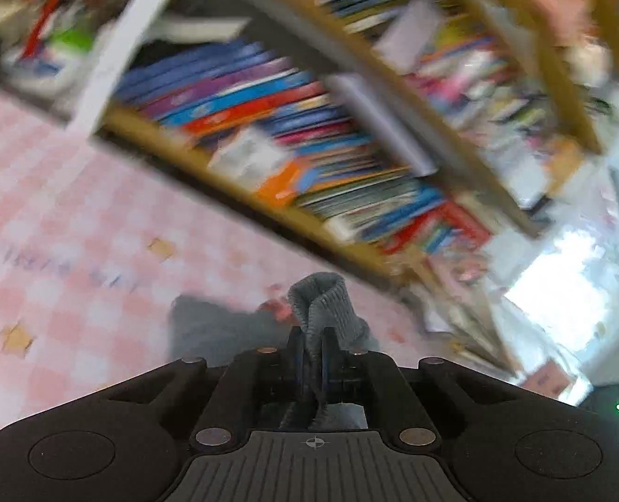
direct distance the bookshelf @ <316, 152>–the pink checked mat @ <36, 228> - 443mm
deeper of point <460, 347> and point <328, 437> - Point <460, 347>
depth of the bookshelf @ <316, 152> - 567mm
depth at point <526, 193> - 617mm
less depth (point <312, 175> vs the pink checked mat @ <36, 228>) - The pink checked mat @ <36, 228>
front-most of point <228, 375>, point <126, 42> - Point <228, 375>
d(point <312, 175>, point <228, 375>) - 480mm
